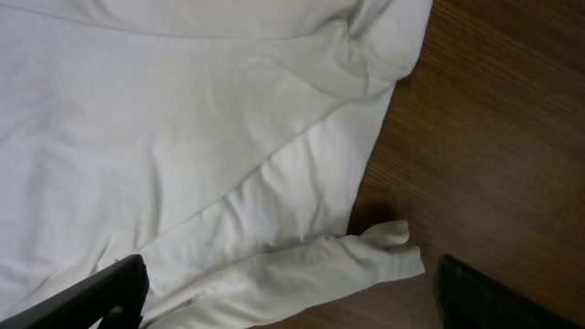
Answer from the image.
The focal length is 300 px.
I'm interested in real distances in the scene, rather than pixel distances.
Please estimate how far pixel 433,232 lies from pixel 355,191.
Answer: 68 mm
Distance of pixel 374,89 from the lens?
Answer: 164 mm
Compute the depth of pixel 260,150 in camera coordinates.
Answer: 173 mm
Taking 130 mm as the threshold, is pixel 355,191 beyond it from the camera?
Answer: Yep
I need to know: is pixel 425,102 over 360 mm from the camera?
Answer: Nope
